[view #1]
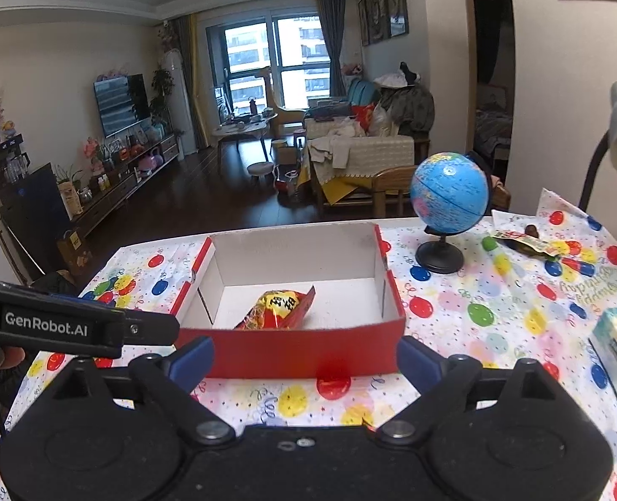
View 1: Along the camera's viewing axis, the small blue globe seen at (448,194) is 44 cm out.
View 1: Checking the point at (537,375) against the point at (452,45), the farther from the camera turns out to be the point at (452,45).
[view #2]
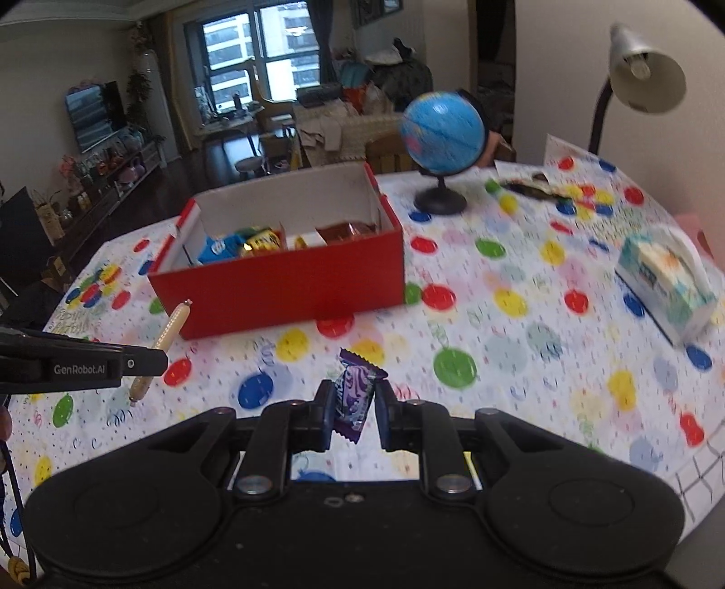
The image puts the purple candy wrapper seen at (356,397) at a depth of 13 cm.
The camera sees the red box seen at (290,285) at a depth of 35 cm.
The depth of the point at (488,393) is 30 cm.
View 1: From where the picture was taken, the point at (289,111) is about 429 cm away.
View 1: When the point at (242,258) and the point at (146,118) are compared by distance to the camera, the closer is the point at (242,258).
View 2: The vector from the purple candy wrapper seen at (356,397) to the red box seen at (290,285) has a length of 23 cm.
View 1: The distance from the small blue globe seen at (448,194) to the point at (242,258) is 35 cm.
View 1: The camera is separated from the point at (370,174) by 204 cm.
